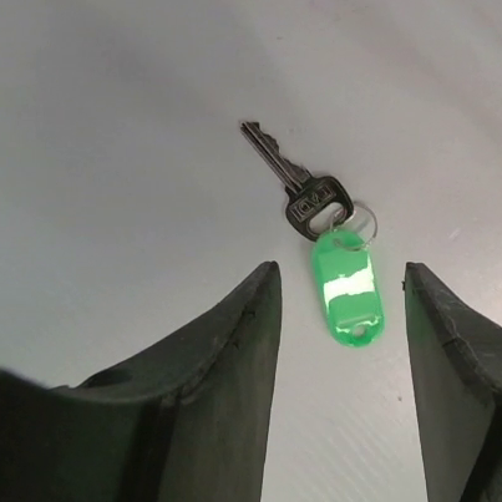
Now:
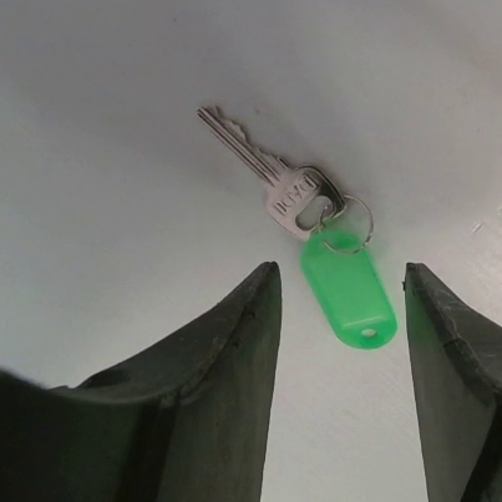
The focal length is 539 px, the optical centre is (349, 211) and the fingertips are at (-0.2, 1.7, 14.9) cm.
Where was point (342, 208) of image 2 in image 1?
[351, 214]
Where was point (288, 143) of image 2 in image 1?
[312, 158]
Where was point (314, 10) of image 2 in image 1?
[350, 56]
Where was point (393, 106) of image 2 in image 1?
[401, 133]
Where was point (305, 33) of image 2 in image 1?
[341, 72]
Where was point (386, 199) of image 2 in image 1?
[387, 208]
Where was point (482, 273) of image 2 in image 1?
[458, 276]
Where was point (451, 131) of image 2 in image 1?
[443, 155]
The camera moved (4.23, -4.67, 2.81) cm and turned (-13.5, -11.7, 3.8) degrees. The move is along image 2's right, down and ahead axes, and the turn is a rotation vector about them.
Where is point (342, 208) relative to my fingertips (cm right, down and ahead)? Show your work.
Same point in image 1: (351, 214)
Lens distortion: small
With the camera's turn undone = (351, 214) rotated by (13.5, 11.7, -3.8) degrees = (461, 79)
Disparity in y = 79 - 208 = -129 px
Pixels from centre = 79 - 211 = -132 px
Depth = (focal length × move down - pixels from centre × move ahead) / disparity = (539 × (-4.67) - (-132) × 2.81) / (-129) = (-2517.13 - (-370.92)) / (-129) = -2146.21 / (-129) = 16.6 cm
Right of the camera = (x - centre x) × depth / focal length = (342 - 349) × 16.6 / 539 = -0.2 cm
Down from the camera = (y - centre y) × depth / focal length = (208 - 211) × 16.6 / 539 = -0.1 cm
Offset = (right, down, depth) - fingertips = (-0.2, -0.1, 16.6) - (-0.2, 1.7, 14.9) = (0.0, -1.8, 1.7) cm
Between the fingers? no
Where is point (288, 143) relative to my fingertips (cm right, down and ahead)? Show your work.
Same point in image 1: (312, 158)
Lens distortion: small
With the camera's turn undone = (312, 158) rotated by (13.5, 11.7, -3.8) degrees = (416, 22)
Disparity in x = 416 - 288 = 128 px
Pixels from centre = 416 - 349 = 67 px
Depth = (focal length × move right - pixels from centre × move ahead) / disparity = (539 × 4.23 - 67 × 2.81) / 128 = (2279.97 - 188.27) / 128 = 2091.7 / 128 = 16.3 cm
Right of the camera = (x - centre x) × depth / focal length = (288 - 349) × 16.3 / 539 = -1.8 cm
Down from the camera = (y - centre y) × depth / focal length = (143 - 211) × 16.3 / 539 = -2.1 cm
Offset = (right, down, depth) - fingertips = (-1.8, -2.1, 16.3) - (-0.2, 1.7, 14.9) = (-1.6, -3.8, 1.4) cm
Between the fingers? no
